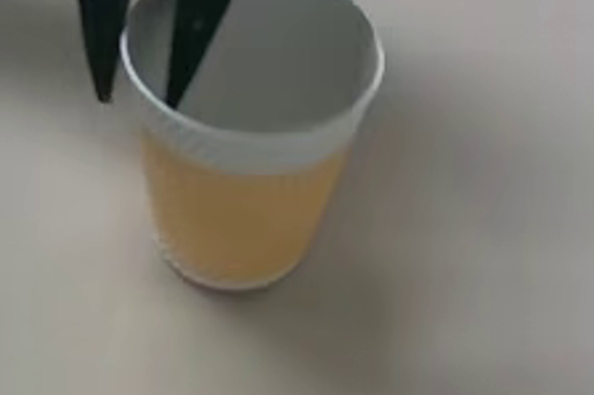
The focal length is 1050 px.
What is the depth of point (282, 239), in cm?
32.6
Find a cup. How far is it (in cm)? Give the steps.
Position in the image: (245, 160)
Edge pixels: (145, 146), (366, 105)
Apparent span = √((366 - 145)² + (146 - 105)²) = 225 px
Actual span ≈ 6.3 cm
Depth = focal length × actual span / apparent span = 1050 × 6.3 / 225 = 29.4 cm
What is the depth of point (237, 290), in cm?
35.1
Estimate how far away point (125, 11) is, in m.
0.29
